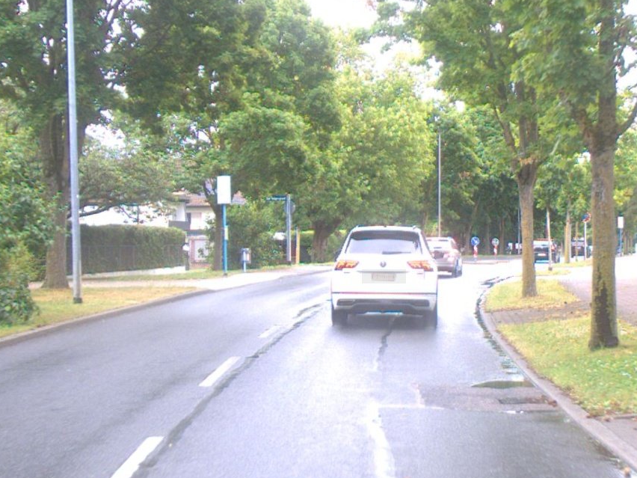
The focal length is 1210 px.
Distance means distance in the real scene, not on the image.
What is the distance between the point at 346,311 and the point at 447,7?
9662mm

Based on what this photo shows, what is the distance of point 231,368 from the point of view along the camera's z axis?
14.0m

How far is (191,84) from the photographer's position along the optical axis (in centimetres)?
3075

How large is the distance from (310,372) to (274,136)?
1256 inches

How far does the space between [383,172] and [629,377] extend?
63539 mm

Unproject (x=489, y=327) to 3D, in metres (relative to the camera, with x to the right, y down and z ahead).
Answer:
(2.99, 1.47, 21.02)

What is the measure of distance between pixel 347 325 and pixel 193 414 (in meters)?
9.28

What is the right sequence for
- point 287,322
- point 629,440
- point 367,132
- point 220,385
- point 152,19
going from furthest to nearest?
point 367,132 > point 152,19 > point 287,322 > point 220,385 > point 629,440

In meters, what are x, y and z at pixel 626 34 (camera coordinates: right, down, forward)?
(3.26, -2.07, 12.64)

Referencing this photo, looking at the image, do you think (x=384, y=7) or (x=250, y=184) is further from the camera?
(x=250, y=184)

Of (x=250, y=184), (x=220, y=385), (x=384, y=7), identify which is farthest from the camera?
(x=250, y=184)

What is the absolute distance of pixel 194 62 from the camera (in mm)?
28196

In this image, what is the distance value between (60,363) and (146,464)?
6.72m

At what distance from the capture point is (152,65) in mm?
28437

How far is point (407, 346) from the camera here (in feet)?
57.5

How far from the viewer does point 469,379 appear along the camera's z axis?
13.5 metres

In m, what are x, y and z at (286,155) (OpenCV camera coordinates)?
(-1.37, -3.43, 51.96)

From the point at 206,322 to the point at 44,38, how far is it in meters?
7.33

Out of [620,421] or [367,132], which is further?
[367,132]

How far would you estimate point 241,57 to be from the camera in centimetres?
2760

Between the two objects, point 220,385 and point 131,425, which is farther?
point 220,385

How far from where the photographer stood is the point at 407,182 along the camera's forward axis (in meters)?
76.8

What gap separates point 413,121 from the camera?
77027 millimetres
